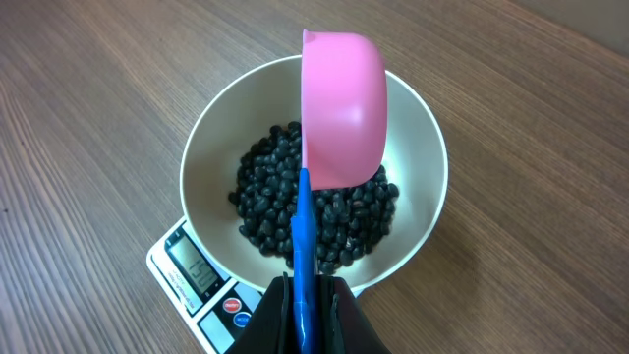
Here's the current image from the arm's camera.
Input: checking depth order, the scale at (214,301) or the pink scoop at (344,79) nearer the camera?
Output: I'd say the pink scoop.
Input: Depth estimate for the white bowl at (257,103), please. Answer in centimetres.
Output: Depth: 25.0cm.
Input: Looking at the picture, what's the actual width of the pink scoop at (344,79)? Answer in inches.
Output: Around 1.3in across.
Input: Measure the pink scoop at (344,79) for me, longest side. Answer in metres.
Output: Around 0.066m long.
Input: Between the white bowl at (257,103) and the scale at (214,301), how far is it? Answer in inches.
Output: About 6.3in.
